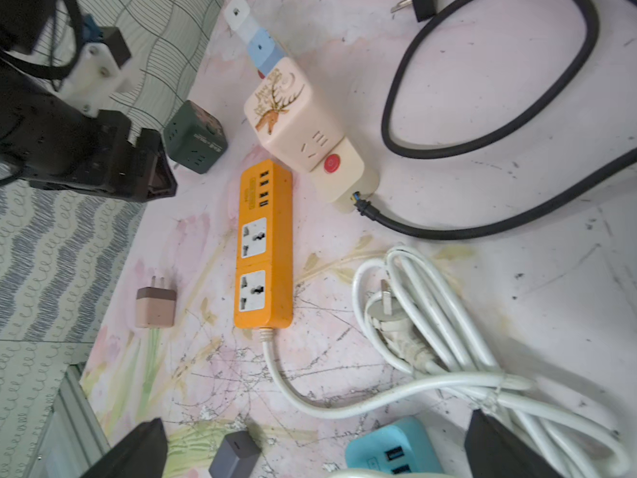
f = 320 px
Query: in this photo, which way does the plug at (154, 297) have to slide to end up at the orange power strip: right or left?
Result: right
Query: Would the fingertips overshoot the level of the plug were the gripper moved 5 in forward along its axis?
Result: no
